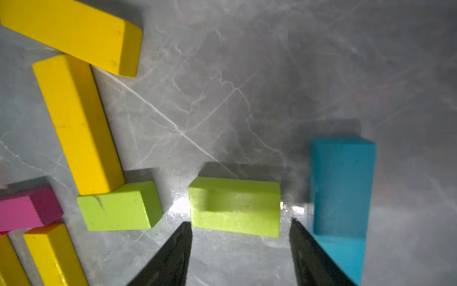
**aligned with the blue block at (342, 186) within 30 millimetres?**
nope

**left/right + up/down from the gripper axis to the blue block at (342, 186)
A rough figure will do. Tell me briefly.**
Go 60 millimetres right and 27 millimetres up.

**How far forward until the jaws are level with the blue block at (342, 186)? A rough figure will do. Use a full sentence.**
Ignoring sideways offset, the blue block at (342, 186) is ahead of the fingertips along the gripper's axis by 7 millimetres.

